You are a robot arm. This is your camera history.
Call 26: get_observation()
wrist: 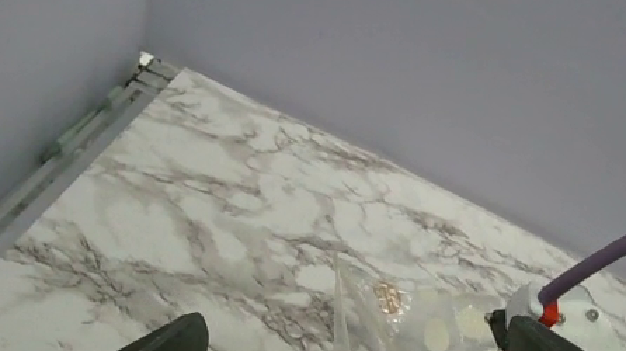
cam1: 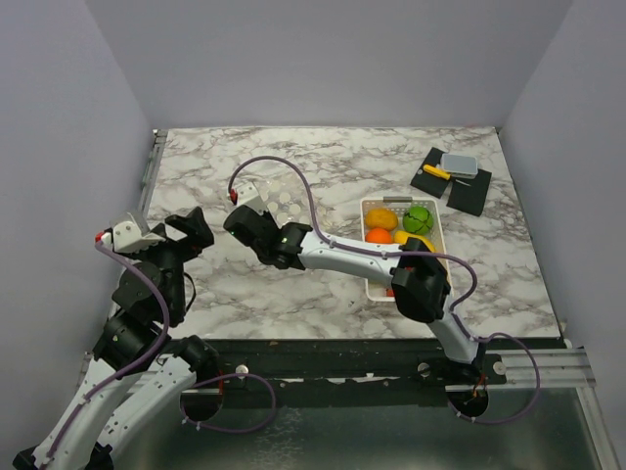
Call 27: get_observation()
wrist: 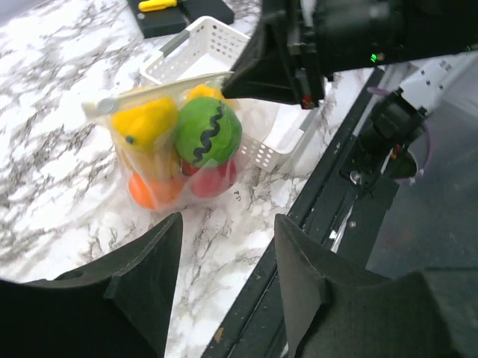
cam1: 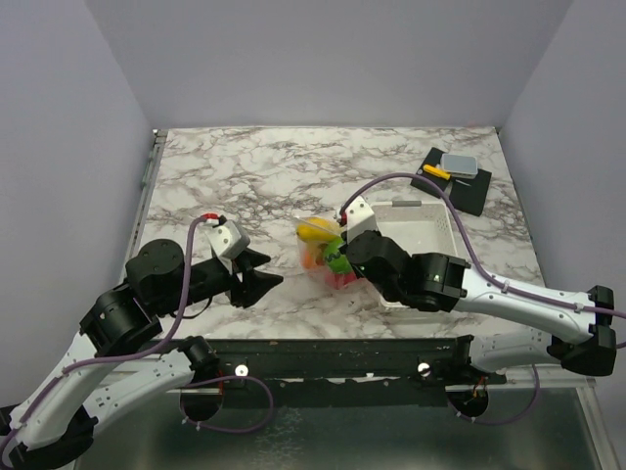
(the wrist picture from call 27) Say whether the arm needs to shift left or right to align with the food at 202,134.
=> Left.
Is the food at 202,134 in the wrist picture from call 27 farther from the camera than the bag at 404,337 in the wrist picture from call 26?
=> Nope.
